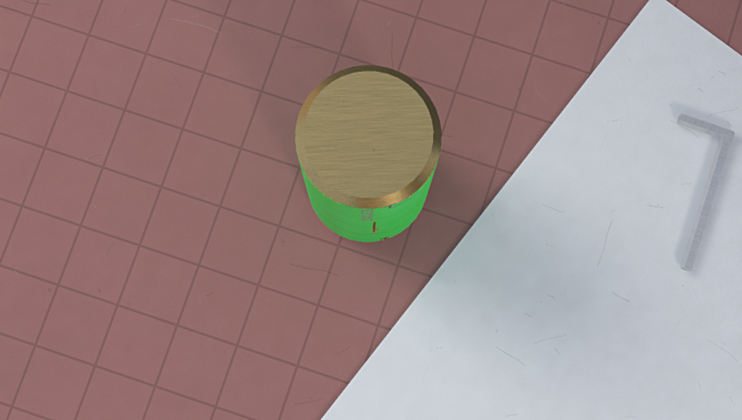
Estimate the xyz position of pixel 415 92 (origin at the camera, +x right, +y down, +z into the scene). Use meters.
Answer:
(0.020, -0.053, 0.504)

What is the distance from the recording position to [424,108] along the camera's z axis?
0.503 m

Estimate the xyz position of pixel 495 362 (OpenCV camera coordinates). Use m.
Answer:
(0.067, 0.082, 0.605)

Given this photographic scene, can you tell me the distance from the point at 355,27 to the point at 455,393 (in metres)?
0.211

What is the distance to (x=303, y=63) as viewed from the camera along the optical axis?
632 mm

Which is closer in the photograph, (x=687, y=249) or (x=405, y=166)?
(x=405, y=166)

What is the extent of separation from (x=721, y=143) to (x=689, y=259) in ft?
0.223

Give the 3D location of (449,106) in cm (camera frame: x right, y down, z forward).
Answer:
(4.4, -5.8, 62.9)

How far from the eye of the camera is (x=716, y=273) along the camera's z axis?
613 mm

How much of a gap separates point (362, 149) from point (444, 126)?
0.136 metres

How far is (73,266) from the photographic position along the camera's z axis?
0.613 m

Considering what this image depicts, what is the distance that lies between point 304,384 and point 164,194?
130 millimetres

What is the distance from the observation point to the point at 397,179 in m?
0.498

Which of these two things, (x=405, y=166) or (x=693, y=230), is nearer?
(x=405, y=166)

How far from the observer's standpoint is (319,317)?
610 millimetres

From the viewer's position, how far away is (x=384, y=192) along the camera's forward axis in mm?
497

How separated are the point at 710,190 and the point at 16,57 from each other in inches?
15.45

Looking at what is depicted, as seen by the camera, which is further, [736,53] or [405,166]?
[736,53]

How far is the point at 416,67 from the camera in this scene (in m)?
0.632

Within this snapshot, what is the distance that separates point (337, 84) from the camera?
505mm

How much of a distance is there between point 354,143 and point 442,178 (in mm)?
131
